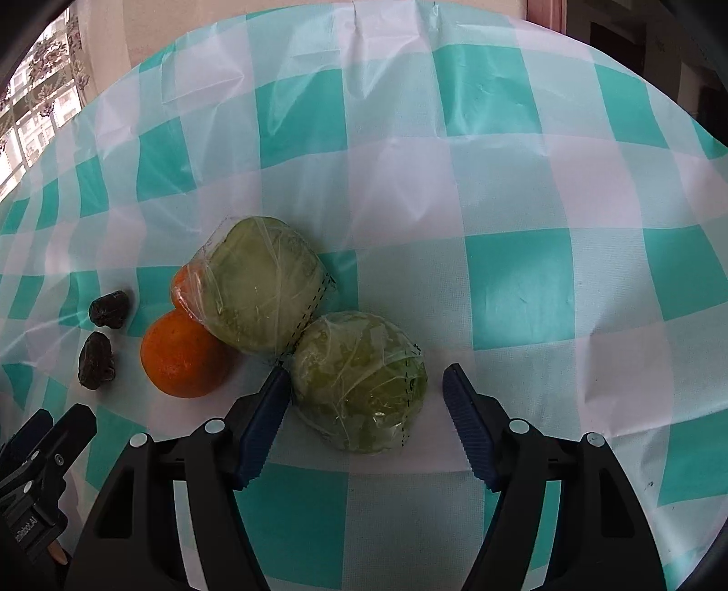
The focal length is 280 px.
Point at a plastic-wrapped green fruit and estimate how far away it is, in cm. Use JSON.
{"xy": [360, 378], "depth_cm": 9.4}
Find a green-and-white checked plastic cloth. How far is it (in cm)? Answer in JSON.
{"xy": [494, 189], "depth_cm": 12.2}
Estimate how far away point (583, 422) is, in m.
0.10
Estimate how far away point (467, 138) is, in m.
0.12
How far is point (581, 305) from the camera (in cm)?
11.0
